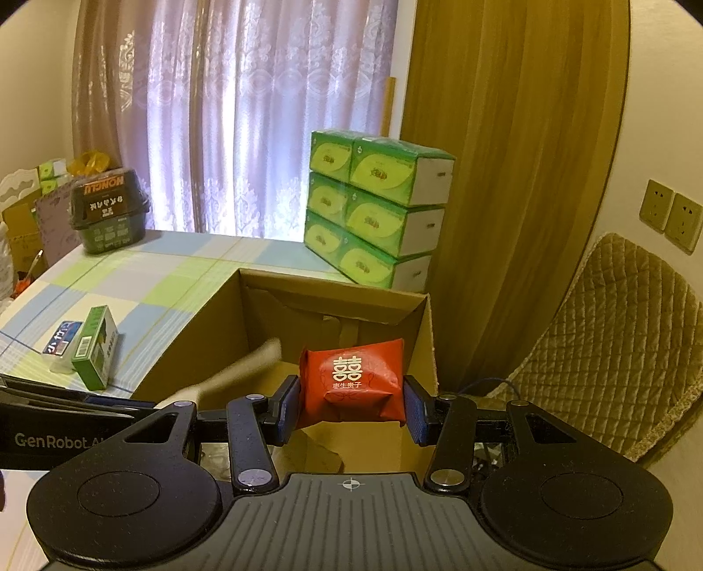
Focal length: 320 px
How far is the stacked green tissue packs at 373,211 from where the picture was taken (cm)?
Depth: 50.1 cm.
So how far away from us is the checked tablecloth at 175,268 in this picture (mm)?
Roughly 587 mm from the viewpoint.
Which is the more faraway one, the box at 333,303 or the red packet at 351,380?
Looks like the box.
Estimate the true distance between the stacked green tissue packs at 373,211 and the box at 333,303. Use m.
approx 0.215 m
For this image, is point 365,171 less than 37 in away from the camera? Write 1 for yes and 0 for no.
1
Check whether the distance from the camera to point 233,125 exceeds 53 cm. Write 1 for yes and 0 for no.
1
